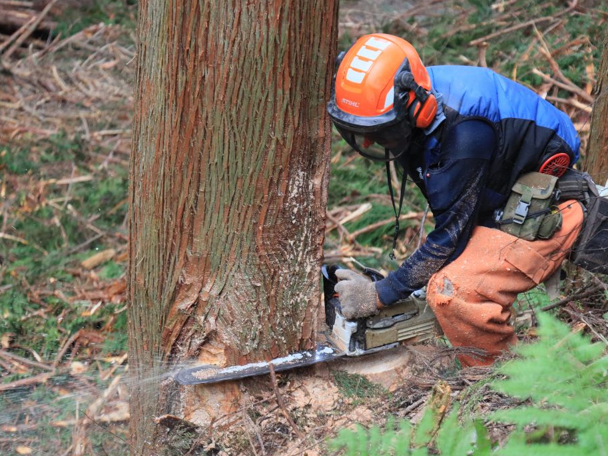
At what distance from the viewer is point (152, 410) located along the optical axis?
2.87 m

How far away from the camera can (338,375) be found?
297 centimetres

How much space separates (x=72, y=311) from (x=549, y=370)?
4287 mm

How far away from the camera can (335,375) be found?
2.97m

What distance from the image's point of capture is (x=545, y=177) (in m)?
3.06

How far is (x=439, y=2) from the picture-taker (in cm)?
849

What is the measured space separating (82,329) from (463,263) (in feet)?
10.1

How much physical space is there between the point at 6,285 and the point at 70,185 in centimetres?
147

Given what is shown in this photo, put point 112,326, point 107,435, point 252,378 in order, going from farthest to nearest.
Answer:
point 112,326 → point 107,435 → point 252,378

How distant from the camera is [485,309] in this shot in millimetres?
3128

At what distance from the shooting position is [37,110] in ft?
24.7

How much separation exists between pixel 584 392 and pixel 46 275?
4.84 metres

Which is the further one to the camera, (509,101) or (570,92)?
(570,92)

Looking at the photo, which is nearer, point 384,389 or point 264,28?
point 264,28

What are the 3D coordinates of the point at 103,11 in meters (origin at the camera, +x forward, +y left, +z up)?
(9.27, 2.94, 3.17)

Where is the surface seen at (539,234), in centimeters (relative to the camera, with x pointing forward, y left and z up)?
(316, -117, -3)

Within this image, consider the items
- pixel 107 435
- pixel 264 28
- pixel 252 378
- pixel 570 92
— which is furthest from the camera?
pixel 570 92

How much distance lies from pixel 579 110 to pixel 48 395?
5339mm

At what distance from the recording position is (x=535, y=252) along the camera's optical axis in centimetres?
316

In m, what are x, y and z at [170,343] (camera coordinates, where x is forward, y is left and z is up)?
(2.75, 0.58, -0.51)

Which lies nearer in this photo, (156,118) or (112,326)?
(156,118)

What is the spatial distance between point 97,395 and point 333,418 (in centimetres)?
217

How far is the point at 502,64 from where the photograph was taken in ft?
22.4
